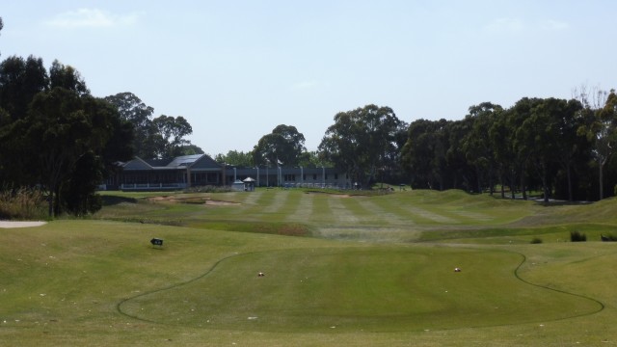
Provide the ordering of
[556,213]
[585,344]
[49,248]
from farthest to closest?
[556,213], [49,248], [585,344]

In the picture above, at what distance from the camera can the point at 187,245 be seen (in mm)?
30750

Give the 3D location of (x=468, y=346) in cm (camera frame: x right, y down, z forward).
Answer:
(267, 290, 1309)

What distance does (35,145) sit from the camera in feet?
159

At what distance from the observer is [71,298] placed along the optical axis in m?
19.4

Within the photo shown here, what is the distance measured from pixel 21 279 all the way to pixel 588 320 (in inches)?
548

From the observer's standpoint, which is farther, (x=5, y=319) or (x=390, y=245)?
(x=390, y=245)

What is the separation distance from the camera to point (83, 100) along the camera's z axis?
5312cm

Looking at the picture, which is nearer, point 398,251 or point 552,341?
point 552,341

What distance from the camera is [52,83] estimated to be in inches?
2923

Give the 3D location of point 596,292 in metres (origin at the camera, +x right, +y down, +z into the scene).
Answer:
(7.54, 3.12, 20.50)

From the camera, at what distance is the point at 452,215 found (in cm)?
6831

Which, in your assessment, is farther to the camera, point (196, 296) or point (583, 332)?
point (196, 296)

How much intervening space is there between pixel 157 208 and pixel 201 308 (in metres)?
60.0

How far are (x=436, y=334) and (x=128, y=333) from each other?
19.6 feet

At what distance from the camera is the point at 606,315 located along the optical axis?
17172mm

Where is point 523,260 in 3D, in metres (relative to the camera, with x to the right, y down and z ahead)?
(7.46, 3.03, 27.20)

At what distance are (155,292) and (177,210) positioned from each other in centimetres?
5451

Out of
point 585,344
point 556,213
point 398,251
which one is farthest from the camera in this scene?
point 556,213

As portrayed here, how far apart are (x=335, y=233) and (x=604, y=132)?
39.2 metres

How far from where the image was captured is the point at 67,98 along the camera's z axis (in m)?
52.3

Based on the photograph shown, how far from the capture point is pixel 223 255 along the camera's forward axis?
28969 mm

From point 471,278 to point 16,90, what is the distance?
61.5m
